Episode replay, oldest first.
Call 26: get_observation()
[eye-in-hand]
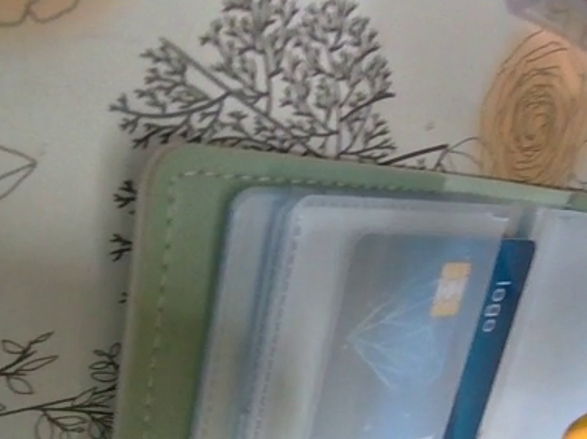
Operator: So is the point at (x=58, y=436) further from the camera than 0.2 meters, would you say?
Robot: no
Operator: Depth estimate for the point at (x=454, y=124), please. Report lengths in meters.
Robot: 0.114
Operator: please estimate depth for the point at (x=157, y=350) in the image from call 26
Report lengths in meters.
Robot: 0.091
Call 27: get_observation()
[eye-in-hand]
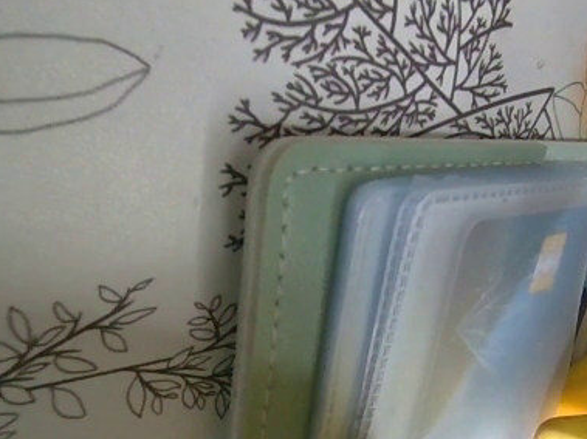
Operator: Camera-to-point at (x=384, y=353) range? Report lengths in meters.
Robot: 0.082
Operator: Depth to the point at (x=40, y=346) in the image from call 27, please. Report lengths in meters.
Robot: 0.065
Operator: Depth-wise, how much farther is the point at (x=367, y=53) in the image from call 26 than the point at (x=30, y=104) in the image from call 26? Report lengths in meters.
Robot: 0.024
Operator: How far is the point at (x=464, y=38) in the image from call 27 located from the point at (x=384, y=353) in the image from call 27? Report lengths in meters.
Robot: 0.046
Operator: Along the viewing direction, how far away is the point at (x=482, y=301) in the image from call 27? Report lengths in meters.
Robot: 0.092
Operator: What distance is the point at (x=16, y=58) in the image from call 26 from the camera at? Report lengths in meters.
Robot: 0.073
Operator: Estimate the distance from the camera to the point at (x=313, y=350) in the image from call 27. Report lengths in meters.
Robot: 0.079
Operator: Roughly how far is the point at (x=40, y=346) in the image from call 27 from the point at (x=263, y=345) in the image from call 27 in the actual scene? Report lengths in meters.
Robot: 0.025
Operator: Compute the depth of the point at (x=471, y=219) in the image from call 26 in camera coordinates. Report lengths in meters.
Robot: 0.113
